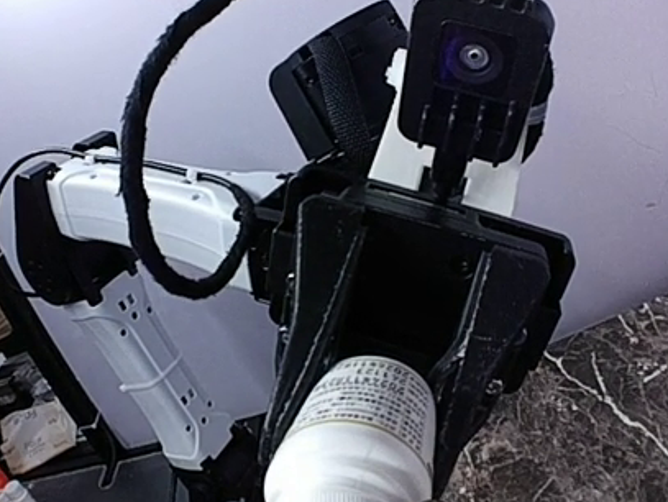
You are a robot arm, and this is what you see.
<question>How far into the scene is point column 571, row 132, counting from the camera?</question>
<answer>About 25.7 inches.</answer>
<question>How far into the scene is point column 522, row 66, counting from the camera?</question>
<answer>About 5.2 inches.</answer>
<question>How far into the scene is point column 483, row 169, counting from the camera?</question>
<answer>About 7.4 inches.</answer>
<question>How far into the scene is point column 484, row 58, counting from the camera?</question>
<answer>About 5.2 inches.</answer>
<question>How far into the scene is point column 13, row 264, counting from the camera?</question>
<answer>About 26.1 inches.</answer>
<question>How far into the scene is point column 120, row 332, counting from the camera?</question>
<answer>About 17.6 inches.</answer>
